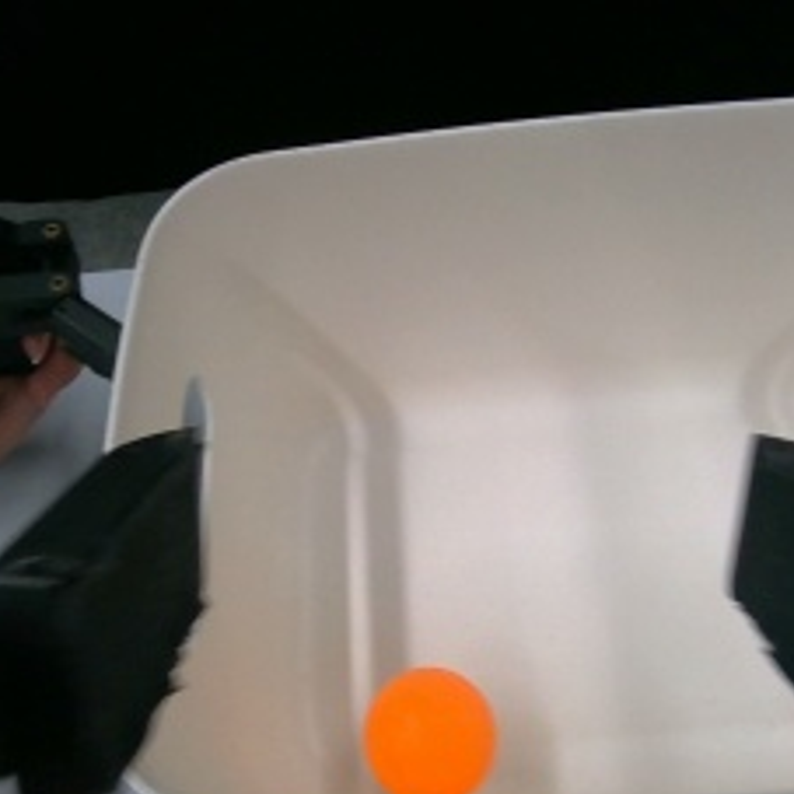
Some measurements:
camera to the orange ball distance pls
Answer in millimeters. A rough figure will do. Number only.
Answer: 252
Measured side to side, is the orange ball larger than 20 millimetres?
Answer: yes
